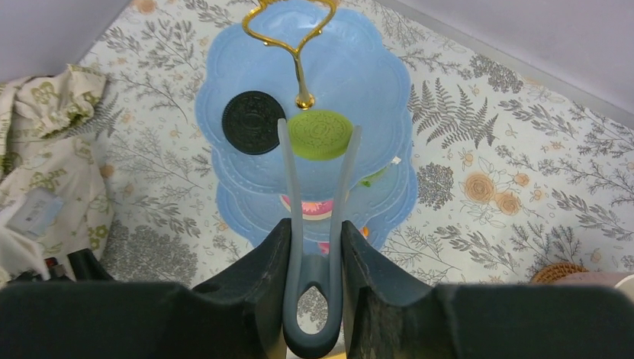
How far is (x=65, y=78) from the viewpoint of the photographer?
17.93 inches

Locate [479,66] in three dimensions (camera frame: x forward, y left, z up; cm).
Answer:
(47.4, -23.4, 16.2)

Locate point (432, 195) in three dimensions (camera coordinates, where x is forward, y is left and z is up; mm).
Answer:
(433, -153, -21)

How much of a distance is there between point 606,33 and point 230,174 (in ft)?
1.492

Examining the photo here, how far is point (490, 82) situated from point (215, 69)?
0.396 metres

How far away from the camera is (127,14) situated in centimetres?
52.3

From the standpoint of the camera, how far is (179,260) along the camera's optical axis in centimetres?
42.8

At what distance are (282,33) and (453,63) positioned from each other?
0.323m

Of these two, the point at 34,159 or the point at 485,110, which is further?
the point at 485,110

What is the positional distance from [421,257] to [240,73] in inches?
12.18

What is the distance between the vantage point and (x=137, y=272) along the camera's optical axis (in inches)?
16.79

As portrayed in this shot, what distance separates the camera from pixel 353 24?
25.3cm

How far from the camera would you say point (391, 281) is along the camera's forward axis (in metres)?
0.077

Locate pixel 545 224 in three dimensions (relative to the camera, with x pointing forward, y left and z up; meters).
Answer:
(0.417, -0.293, -0.057)

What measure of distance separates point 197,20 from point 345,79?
37.5 cm

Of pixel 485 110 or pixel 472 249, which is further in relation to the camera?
pixel 485 110

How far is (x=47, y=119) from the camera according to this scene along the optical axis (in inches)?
17.56

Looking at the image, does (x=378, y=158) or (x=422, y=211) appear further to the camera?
(x=422, y=211)

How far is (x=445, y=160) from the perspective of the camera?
443mm

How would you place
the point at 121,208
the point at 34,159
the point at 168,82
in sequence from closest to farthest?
the point at 34,159, the point at 121,208, the point at 168,82

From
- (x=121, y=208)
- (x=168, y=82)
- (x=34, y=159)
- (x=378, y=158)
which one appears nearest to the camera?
(x=378, y=158)

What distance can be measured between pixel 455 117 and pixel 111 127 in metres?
0.492

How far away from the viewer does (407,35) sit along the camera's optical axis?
0.490 metres
